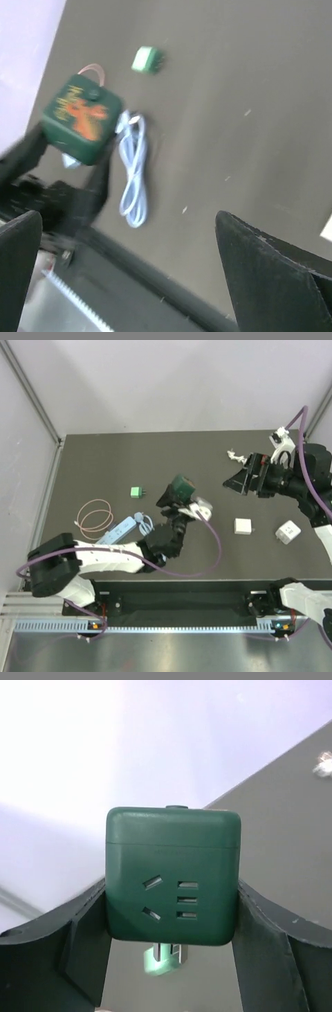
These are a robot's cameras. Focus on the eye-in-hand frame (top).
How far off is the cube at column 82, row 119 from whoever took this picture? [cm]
24.8 cm
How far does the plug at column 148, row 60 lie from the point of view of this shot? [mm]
549 mm
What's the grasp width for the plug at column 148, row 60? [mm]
53 mm
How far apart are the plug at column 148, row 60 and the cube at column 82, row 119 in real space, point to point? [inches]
13.9 in
